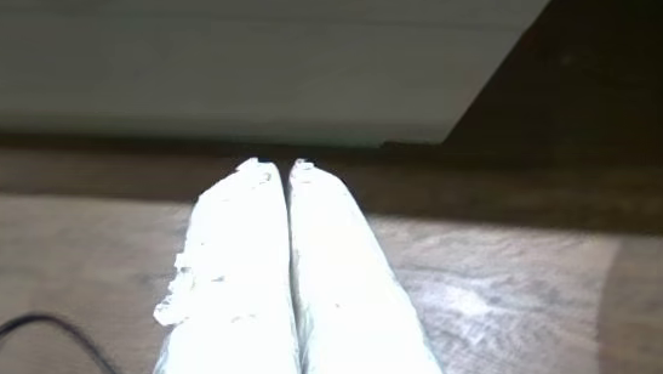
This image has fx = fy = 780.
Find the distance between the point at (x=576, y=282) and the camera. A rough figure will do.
The depth is 94cm.
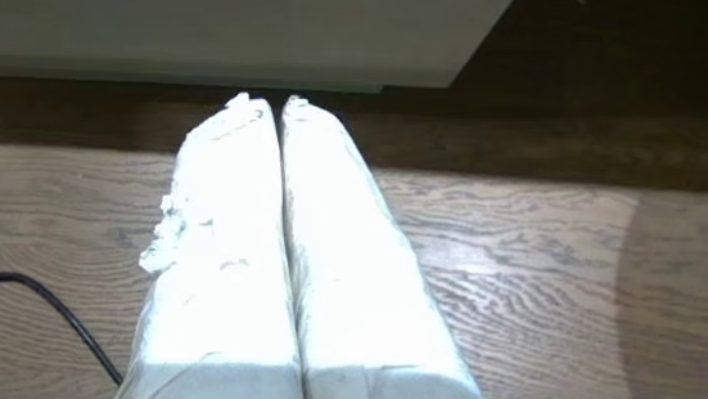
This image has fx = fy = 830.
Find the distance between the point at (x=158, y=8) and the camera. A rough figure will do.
The depth is 66cm.
